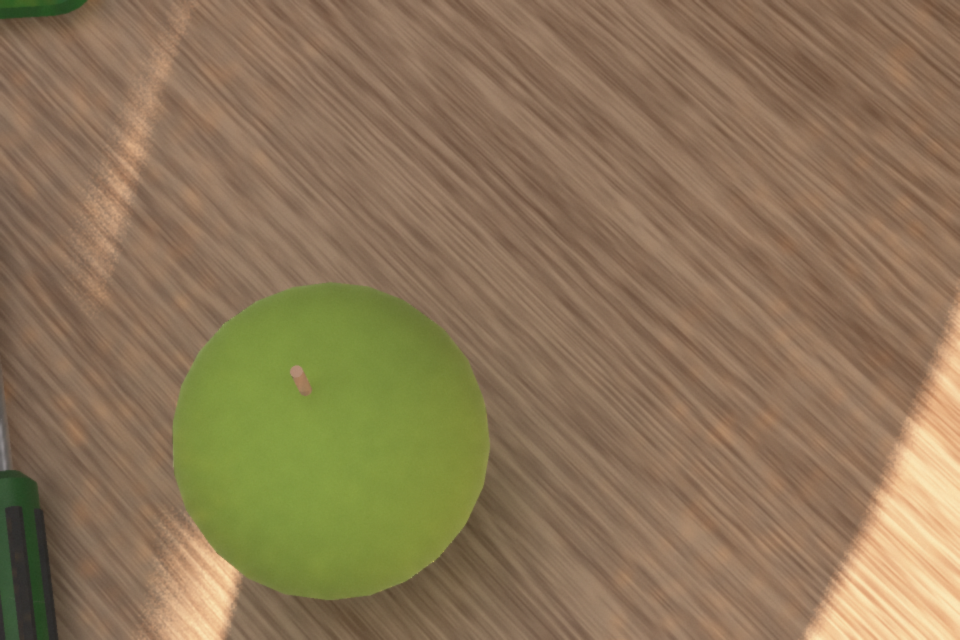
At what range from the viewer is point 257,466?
413mm

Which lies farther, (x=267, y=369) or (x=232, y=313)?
(x=232, y=313)

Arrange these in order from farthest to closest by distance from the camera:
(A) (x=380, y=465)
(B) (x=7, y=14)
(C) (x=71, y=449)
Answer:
(B) (x=7, y=14) > (C) (x=71, y=449) > (A) (x=380, y=465)

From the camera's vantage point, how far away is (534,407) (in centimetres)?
47.3

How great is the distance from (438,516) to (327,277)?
3.46 inches

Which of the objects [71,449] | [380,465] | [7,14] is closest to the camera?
[380,465]

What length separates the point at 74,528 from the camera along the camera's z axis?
47.3cm

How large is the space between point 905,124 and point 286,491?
0.580 feet

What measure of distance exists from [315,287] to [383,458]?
4.3 cm

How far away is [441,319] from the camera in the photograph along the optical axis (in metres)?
0.483

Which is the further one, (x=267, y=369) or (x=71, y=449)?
(x=71, y=449)

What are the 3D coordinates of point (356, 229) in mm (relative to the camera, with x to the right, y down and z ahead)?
(-29, -21, 494)

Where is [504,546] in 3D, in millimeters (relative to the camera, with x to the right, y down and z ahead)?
(5, 50, 461)

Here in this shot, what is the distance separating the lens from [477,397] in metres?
0.434

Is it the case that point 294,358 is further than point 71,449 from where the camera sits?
No

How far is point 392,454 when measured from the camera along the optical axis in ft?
1.354

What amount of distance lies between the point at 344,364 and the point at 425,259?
0.078m

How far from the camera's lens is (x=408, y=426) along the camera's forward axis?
415 millimetres

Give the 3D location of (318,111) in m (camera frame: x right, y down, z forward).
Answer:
(-0.039, -0.050, 0.507)

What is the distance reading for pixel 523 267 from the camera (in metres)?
0.486

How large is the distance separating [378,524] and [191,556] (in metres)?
0.070

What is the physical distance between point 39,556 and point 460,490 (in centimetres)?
10.0

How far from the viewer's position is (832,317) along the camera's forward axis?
474 millimetres
